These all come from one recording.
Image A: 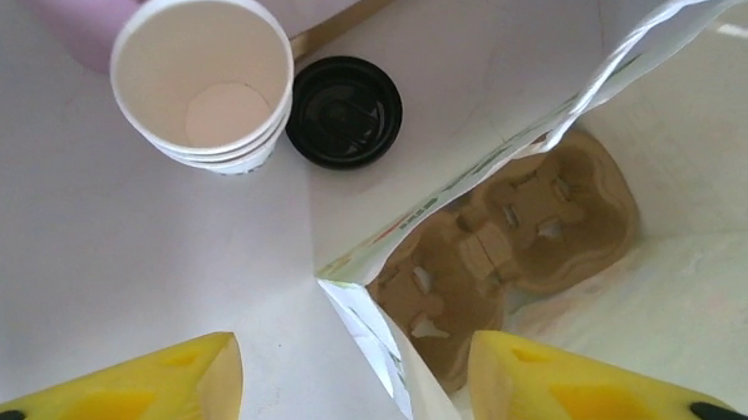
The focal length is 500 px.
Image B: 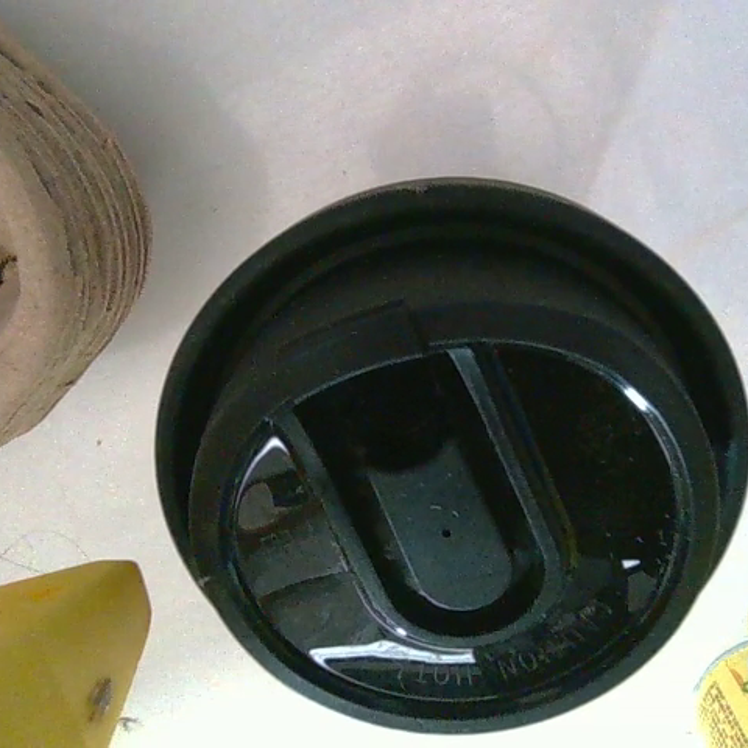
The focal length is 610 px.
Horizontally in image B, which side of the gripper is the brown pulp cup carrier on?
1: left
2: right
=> 1
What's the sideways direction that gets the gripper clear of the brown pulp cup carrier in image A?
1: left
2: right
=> 1
